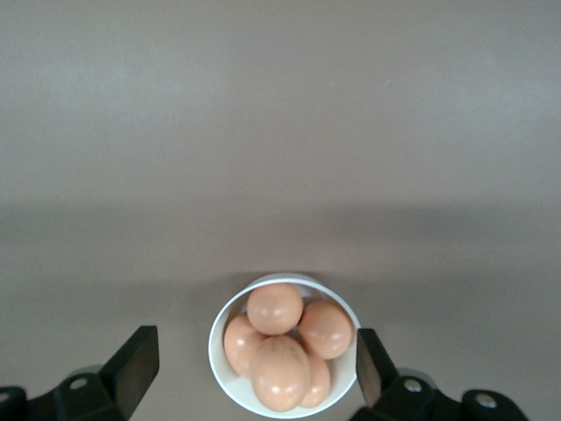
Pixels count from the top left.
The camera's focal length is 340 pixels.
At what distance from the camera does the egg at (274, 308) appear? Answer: Approximately 24 cm.
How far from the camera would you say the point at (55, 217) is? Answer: Maybe 28 cm.
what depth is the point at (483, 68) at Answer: Its depth is about 26 cm.
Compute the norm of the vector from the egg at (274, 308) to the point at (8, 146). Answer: That's roughly 25 cm.
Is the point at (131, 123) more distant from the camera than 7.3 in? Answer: Yes.
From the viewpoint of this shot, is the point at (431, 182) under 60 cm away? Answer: Yes.
